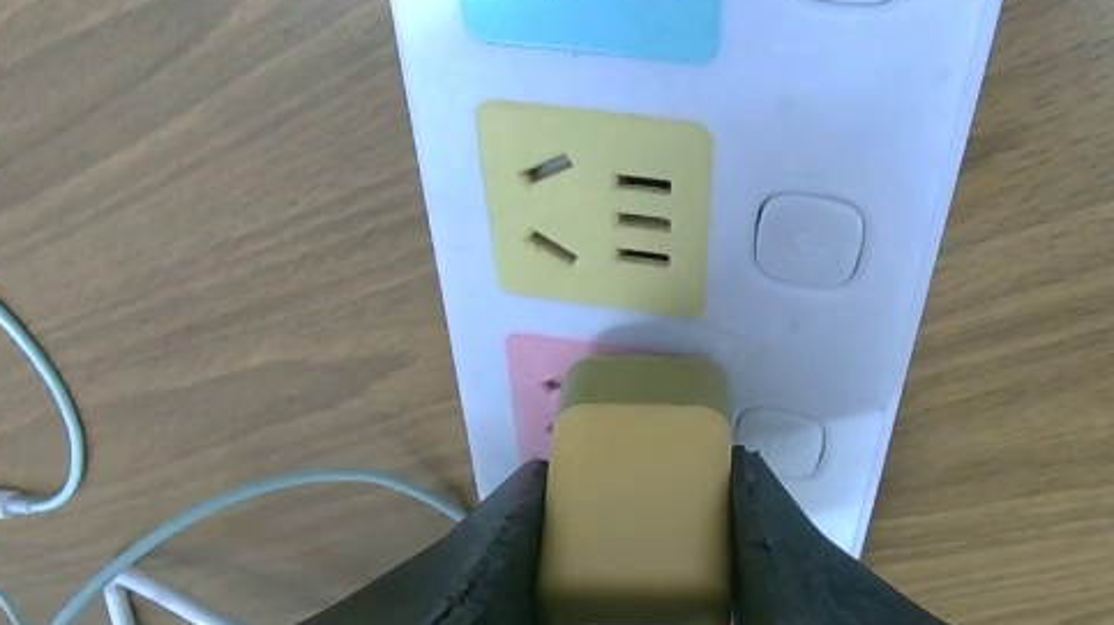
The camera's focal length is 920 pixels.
Tell me whether the socket @ (x=596, y=192) needs to go down or up in the image to reach the yellow plug @ (x=637, y=531).
down
To be placed on the long white power strip @ (x=695, y=24), does the yellow plug @ (x=637, y=531) have to go down or up in the frame?
up
Quick check: is the socket @ (x=596, y=192) less than 2 cm wide? (Y/N)
N
